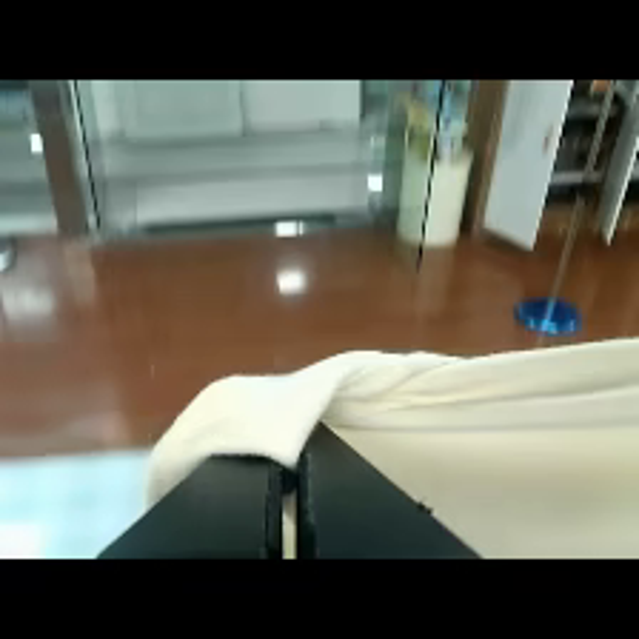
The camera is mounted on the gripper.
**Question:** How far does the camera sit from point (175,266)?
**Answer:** About 131 centimeters

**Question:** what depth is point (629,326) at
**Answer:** About 115 centimeters

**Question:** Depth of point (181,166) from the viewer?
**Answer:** About 148 centimeters

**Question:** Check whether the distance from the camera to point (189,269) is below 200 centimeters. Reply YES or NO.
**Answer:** YES

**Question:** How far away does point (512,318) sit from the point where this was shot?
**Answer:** About 117 centimeters

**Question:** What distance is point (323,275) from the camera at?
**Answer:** About 128 centimeters

